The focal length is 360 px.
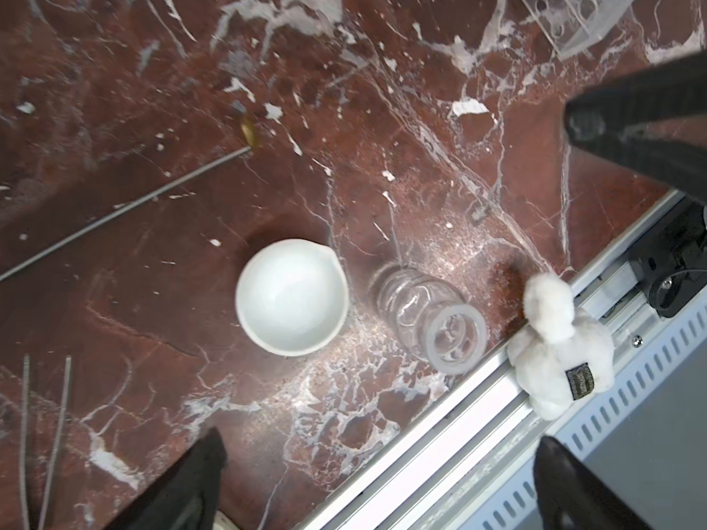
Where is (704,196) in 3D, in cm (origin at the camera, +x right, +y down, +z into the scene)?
(9.2, -1.7, 8.8)

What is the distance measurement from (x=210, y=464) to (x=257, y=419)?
6.55 inches

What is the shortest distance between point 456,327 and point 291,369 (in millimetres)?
120

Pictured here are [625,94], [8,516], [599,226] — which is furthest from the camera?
[599,226]

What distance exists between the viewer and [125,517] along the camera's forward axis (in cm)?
7.3

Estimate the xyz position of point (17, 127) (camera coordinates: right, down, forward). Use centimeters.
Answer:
(-17.9, -6.9, 20.4)

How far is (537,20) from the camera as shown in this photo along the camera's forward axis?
0.244 meters

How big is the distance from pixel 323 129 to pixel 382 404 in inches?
7.21

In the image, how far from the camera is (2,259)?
211 mm

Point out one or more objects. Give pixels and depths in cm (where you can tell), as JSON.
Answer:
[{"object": "smaller clear cup", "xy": [425, 316]}, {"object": "small white round dish", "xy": [290, 305], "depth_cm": 23.1}]

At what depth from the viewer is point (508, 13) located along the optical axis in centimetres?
24.3

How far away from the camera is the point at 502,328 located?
0.905 feet

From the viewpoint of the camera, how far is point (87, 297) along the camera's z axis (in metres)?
0.221

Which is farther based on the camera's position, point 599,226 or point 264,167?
point 599,226

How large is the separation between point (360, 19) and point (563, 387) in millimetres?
267

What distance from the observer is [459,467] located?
0.285 metres

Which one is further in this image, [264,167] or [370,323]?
[370,323]

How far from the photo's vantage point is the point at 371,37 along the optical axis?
229 millimetres
